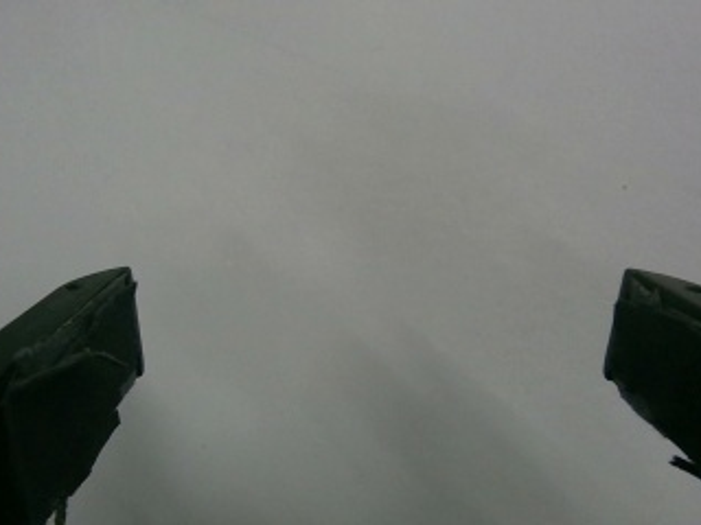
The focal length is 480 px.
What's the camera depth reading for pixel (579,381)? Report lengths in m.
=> Maybe 0.145 m.
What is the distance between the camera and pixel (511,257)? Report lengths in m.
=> 0.160 m from the camera.
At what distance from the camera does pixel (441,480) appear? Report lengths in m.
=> It's 0.135 m away.
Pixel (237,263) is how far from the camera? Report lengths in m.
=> 0.158 m or so.
